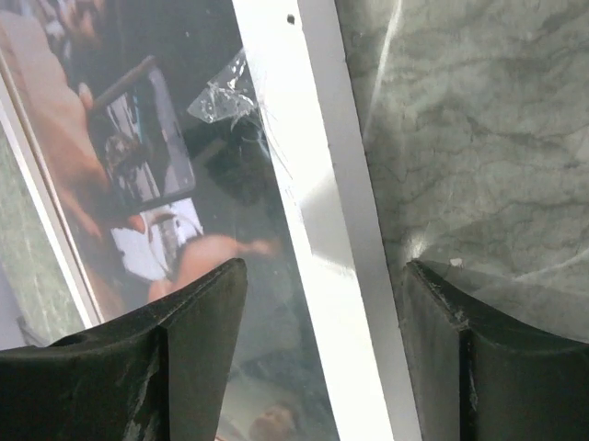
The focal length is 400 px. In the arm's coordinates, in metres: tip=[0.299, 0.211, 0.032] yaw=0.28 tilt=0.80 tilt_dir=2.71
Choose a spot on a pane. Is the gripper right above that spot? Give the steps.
Pane: at (128, 69)
Where the gripper would land: (335, 262)
Error right in the picture ~ -0.141 m
Error up in the picture ~ 0.069 m
Picture right, in the arm's axes = (cos(yaw), sin(yaw)) = (cos(0.28), sin(0.28)) = (0.961, 0.276)
Picture up, in the arm's axes = (-sin(yaw), cos(yaw)) = (-0.276, 0.961)
Move = error right * picture right + error up * picture up = -0.141 * (0.961, 0.276) + 0.069 * (-0.276, 0.961) = (-0.155, 0.027) m
Target = tip + move = (0.299, 0.211) + (-0.155, 0.027) = (0.144, 0.238) m
Length of the move = sqrt((-0.155)**2 + 0.027**2) = 0.157 m
Lined up (within 0.02 m)? 0.157 >= 0.02, so no
